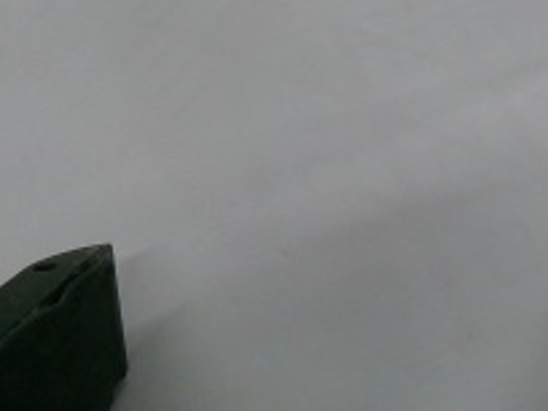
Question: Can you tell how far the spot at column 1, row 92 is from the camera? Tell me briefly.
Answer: The estimated depth of the spot at column 1, row 92 from the camera is 14.2 cm.

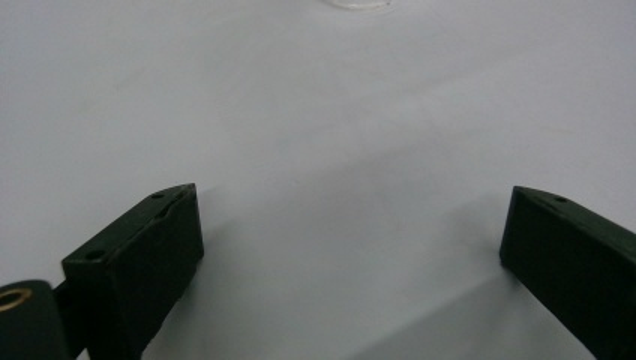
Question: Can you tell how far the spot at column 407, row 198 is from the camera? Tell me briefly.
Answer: The estimated depth of the spot at column 407, row 198 from the camera is 11.2 cm.

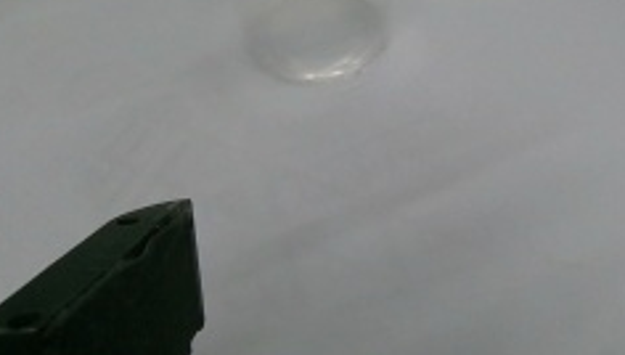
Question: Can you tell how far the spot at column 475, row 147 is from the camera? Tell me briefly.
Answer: The estimated depth of the spot at column 475, row 147 from the camera is 17.6 cm.

